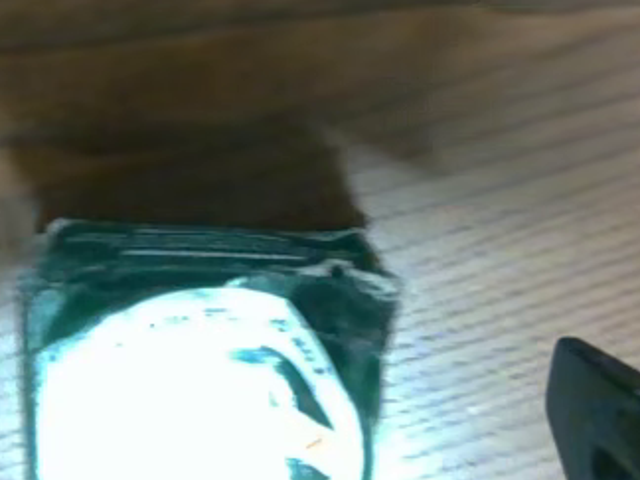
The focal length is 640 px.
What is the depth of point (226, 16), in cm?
11.9
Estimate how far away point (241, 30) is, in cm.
11.9
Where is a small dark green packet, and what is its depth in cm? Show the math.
Pixel: (206, 330)
Endpoints: (26, 379), (380, 379)
Size in pixels = 380 - 26 = 354 px
True size: about 5.8 cm
Depth = focal length * true size / size in pixels = 640 * 5.8 / 354 = 10.5 cm
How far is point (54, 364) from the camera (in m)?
0.102
